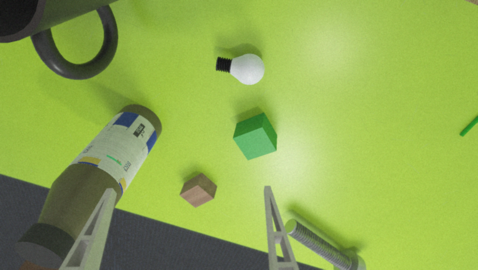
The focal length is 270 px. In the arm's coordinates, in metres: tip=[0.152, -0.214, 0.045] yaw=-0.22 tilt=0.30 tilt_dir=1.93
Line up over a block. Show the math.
Block: pixel (255, 136)
Where the gripper would land: (234, 71)
Gap right in the image ≈ 0.023 m
Gap up in the image ≈ -0.050 m
Image right, in the arm's axes = (cos(yaw), sin(yaw)) = (cos(-0.22), sin(-0.22)) = (0.976, -0.218)
Image up, in the arm's axes = (-sin(yaw), cos(yaw)) = (0.218, 0.976)
Move = gap right × image right + gap up × image up = 0.023 × (0.976, -0.218) + (-0.050) × (0.218, 0.976) = (0.012, -0.054) m
Target = tip + move = (0.152, -0.214) + (0.012, -0.054) = (0.164, -0.268) m
Length of the move = √(0.012² + (-0.054)²) = 0.055 m
Already lined up (within 0.02 m)? 0.055 ≥ 0.02, so no
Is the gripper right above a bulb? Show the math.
Bulb: pixel (243, 68)
Where the gripper would land: (234, 71)
Gap right in the image ≈ 0.009 m
Gap up in the image ≈ 0.013 m
Image right, in the arm's axes = (cos(yaw), sin(yaw)) = (cos(-0.22), sin(-0.22)) = (0.976, -0.218)
Image up, in the arm's axes = (-sin(yaw), cos(yaw)) = (0.218, 0.976)
Move = gap right × image right + gap up × image up = 0.009 × (0.976, -0.218) + 0.013 × (0.218, 0.976) = (0.012, 0.011) m
Target = tip + move = (0.152, -0.214) + (0.012, 0.011) = (0.164, -0.203) m
Length of the move = √(0.012² + 0.011²) = 0.016 m
Lined up (within 0.02 m)? 0.016 < 0.02, so yes
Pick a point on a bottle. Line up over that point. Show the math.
Bottle: pixel (89, 183)
Where the gripper would land: (234, 71)
Gap right in the image ≈ -0.087 m
Gap up in the image ≈ -0.045 m
Image right, in the arm's axes = (cos(yaw), sin(yaw)) = (cos(-0.22), sin(-0.22)) = (0.976, -0.218)
Image up, in the arm's axes = (-sin(yaw), cos(yaw)) = (0.218, 0.976)
Move = gap right × image right + gap up × image up = -0.087 × (0.976, -0.218) + (-0.045) × (0.218, 0.976) = (-0.095, -0.025) m
Target = tip + move = (0.152, -0.214) + (-0.095, -0.025) = (0.057, -0.239) m
Length of the move = √((-0.095)² + (-0.025)²) = 0.098 m
Already lined up (within 0.02 m)? 0.098 ≥ 0.02, so no
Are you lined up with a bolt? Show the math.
Bolt: pixel (324, 248)
Where the gripper would land: (234, 71)
Gap right in the image ≈ 0.113 m
Gap up in the image ≈ -0.210 m
Image right, in the arm's axes = (cos(yaw), sin(yaw)) = (cos(-0.22), sin(-0.22)) = (0.976, -0.218)
Image up, in the arm's axes = (-sin(yaw), cos(yaw)) = (0.218, 0.976)
Move = gap right × image right + gap up × image up = 0.113 × (0.976, -0.218) + (-0.210) × (0.218, 0.976) = (0.065, -0.230) m
Target = tip + move = (0.152, -0.214) + (0.065, -0.230) = (0.217, -0.444) m
Length of the move = √(0.065² + (-0.230)²) = 0.239 m
Lined up (within 0.02 m)? 0.239 ≥ 0.02, so no
